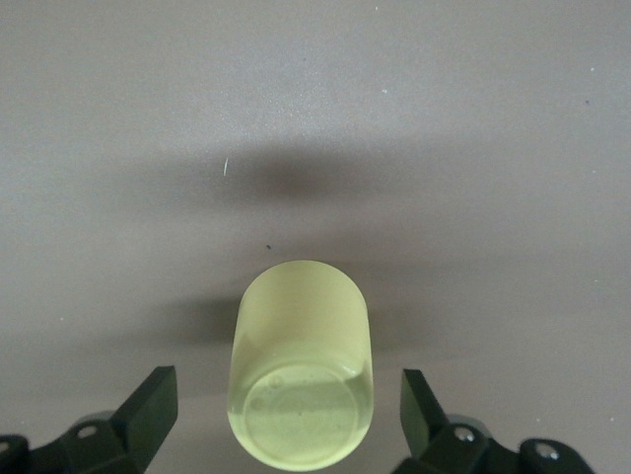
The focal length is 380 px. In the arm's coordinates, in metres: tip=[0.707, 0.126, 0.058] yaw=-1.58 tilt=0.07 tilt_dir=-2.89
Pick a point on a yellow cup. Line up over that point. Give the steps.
Yellow cup: at (301, 367)
Spot straight below the gripper: (292, 377)
Error right in the image ~ 0.004 m
Error up in the image ~ 0.018 m
Image right, in the arm's axes = (cos(yaw), sin(yaw)) = (cos(-1.58), sin(-1.58)) = (-0.009, -1.000)
Image up, in the arm's axes = (-sin(yaw), cos(yaw)) = (1.000, -0.009)
Move = error right * image right + error up * image up = 0.004 * (-0.009, -1.000) + 0.018 * (1.000, -0.009) = (0.018, -0.004) m
New position = tip + move = (0.707, 0.126) + (0.018, -0.004) = (0.725, 0.122) m
Length of the move = sqrt(0.018**2 + (-0.004)**2) = 0.018 m
Lined up before the move (within 0.02 m)? 0.018 < 0.02, so yes
